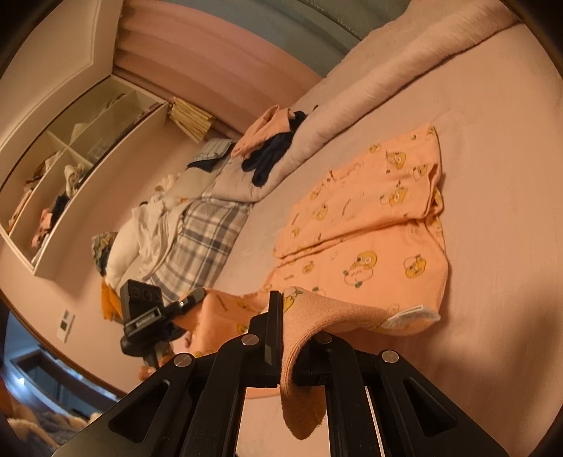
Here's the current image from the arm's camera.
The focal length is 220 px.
**Can you tell how far the surface at (170, 79) is from the camera (cm)?**
120.4 cm

**depth of the surface at (312, 405)
(Unit: cm)**
7.8 cm

**How far does the folded duvet near (387, 81) lie from the point of view of this shot (cm)?**
34.9 cm

